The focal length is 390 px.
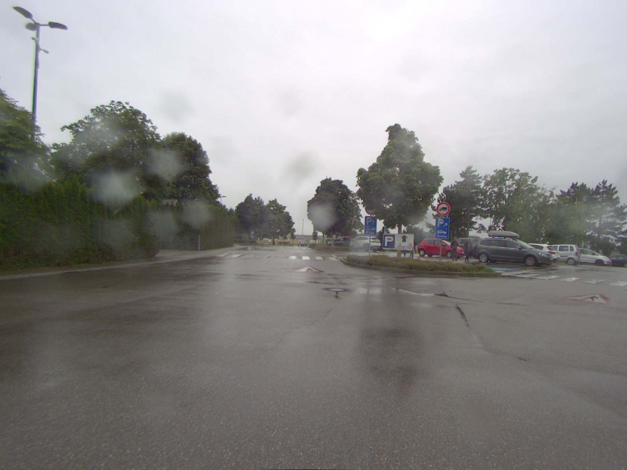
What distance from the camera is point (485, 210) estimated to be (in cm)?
6175

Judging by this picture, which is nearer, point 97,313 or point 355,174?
point 97,313

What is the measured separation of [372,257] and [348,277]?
501cm

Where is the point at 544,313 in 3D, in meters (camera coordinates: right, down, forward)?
(4.65, 1.52, 7.81)

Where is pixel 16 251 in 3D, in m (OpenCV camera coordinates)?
(-9.38, 0.51, 12.07)

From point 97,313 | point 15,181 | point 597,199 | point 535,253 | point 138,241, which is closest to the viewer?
point 15,181

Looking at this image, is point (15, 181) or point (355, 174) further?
point (355, 174)

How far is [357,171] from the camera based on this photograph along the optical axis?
18.9m

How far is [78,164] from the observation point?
23.3m

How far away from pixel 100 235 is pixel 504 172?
64048 millimetres

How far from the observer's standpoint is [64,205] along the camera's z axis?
44.8 feet

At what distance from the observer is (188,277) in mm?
24537

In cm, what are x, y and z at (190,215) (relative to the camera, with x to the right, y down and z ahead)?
(-792, -123, 2467)

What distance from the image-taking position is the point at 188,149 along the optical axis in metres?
39.4

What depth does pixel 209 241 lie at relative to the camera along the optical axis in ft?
93.7

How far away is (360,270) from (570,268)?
85.4 feet

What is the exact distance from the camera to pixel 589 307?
8.58 meters

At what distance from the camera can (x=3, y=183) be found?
11.7 m

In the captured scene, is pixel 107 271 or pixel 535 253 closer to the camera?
pixel 107 271

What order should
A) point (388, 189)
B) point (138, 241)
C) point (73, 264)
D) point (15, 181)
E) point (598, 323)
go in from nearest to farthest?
point (598, 323) → point (15, 181) → point (73, 264) → point (138, 241) → point (388, 189)

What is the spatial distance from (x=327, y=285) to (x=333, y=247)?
26.2m

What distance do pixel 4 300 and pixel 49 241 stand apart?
2.23 m

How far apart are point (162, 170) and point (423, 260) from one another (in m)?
18.1
